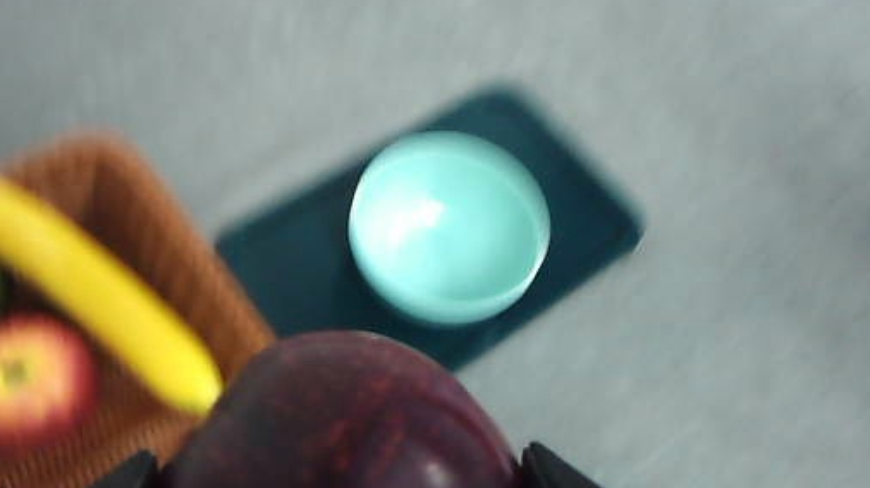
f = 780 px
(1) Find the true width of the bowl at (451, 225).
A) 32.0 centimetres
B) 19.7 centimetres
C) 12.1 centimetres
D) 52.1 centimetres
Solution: C)
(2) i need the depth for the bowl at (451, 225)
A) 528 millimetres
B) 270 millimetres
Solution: A)
